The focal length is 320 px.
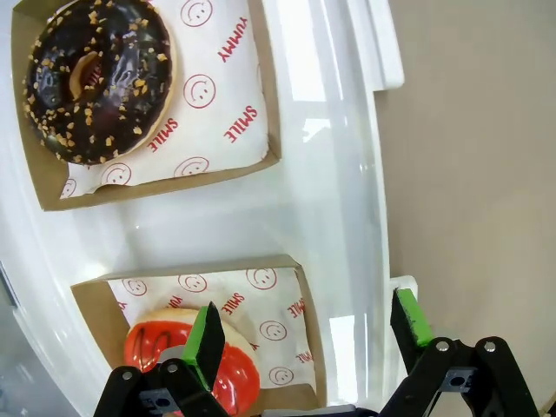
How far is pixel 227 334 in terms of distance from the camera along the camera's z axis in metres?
0.175

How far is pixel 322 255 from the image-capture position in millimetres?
176

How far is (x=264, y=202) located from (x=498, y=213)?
151mm

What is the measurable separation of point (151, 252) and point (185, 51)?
0.118 meters

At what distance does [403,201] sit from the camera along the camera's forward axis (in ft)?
0.564

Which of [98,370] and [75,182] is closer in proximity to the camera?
[75,182]

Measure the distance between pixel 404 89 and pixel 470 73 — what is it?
4.6cm

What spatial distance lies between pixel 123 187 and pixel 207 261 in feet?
0.215

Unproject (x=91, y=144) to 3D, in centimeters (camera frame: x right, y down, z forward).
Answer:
(-8.7, -3.2, 12.8)

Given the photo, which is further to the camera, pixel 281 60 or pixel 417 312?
pixel 281 60

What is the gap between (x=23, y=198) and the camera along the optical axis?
0.578 feet

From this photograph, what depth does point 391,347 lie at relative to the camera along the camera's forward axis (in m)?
0.178

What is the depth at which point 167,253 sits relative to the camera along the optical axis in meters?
0.181

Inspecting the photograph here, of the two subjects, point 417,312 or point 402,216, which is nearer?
point 417,312

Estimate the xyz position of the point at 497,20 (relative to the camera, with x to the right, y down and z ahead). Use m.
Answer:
(0.136, -0.119, 0.133)

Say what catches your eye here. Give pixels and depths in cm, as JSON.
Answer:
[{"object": "red donut", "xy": [242, 379], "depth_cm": 17.5}]

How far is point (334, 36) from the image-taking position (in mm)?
138

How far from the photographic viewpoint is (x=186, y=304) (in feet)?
0.622
